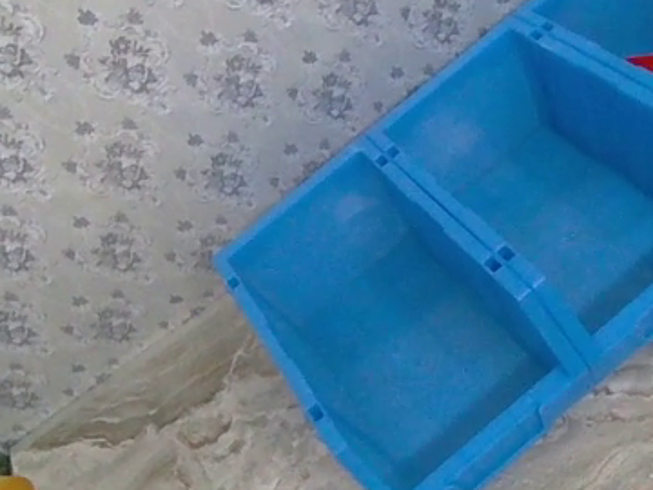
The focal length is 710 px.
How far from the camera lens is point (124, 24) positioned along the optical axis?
0.518 m

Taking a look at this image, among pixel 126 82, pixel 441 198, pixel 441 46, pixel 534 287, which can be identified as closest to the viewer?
pixel 534 287

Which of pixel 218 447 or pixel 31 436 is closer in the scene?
pixel 218 447

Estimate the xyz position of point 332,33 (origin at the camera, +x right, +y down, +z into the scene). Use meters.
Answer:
(0.006, -0.173, 0.583)

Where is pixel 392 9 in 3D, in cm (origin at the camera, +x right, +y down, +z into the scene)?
(5.5, -19.5, 58.9)

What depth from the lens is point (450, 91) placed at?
55.5 centimetres

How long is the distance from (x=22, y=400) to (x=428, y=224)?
1.450 ft

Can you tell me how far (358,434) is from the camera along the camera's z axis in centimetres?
46.9

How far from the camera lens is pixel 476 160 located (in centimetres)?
60.6

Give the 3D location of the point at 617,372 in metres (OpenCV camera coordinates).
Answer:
(0.200, 0.088, 0.475)

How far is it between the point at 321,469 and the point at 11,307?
0.304m

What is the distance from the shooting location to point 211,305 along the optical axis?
696 mm

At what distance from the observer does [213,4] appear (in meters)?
0.533

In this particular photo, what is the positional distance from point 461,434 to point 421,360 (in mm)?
69

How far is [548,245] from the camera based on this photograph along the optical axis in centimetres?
55.3

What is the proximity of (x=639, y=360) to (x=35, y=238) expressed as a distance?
1.561ft

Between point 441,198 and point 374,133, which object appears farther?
point 374,133

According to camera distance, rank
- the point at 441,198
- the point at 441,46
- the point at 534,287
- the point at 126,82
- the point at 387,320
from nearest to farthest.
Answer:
the point at 534,287 → the point at 441,198 → the point at 126,82 → the point at 387,320 → the point at 441,46

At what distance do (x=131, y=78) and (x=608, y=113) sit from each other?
0.354 meters

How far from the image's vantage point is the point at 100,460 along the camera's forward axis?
25.50 inches

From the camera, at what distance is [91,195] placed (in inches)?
23.31

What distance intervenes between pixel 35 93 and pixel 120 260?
172 millimetres
